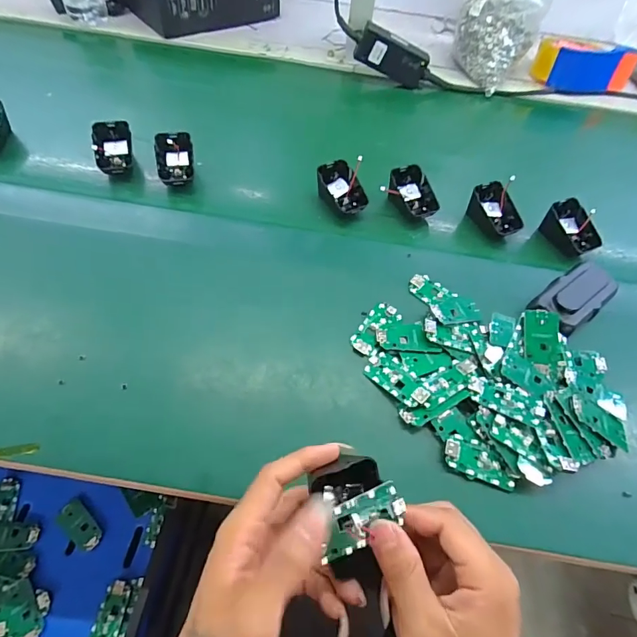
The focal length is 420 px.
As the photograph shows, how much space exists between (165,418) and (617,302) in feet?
1.547

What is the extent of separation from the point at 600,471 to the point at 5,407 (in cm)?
52.1

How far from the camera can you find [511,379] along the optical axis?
0.393m

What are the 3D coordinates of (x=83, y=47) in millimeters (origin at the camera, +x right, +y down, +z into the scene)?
(-434, -502, 785)

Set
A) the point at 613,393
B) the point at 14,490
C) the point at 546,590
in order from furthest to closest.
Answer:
the point at 546,590 → the point at 14,490 → the point at 613,393

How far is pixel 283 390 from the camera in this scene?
0.385 metres

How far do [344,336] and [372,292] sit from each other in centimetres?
6.4

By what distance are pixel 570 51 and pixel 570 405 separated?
646 mm

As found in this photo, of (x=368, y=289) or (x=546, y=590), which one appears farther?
(x=546, y=590)

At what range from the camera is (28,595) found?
18.62 inches

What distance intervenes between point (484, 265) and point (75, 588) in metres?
0.594

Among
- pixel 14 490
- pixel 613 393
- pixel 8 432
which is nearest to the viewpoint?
pixel 8 432

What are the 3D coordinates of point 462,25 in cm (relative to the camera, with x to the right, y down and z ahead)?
(24.0, -48.7, 70.5)

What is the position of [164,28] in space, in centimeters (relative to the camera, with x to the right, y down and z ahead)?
(-25.9, -48.7, 71.1)

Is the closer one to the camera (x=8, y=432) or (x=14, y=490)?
(x=8, y=432)

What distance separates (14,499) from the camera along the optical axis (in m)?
0.525

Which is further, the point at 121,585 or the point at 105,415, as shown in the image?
the point at 121,585

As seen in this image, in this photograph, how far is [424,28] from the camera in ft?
2.751

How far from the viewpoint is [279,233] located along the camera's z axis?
49.8cm

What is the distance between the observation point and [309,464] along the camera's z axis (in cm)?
25.4

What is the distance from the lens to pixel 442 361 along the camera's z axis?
40.7cm

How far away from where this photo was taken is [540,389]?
396 millimetres

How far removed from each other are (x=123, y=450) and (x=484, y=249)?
1.456 ft
